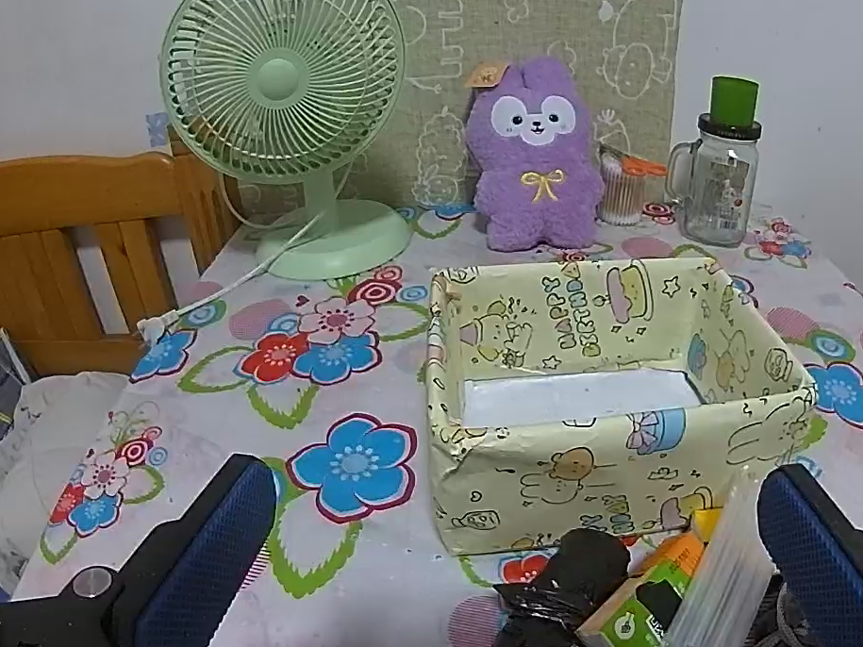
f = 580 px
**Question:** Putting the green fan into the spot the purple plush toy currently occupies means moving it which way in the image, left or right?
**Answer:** Right

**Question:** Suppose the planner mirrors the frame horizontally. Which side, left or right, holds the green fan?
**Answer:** Right

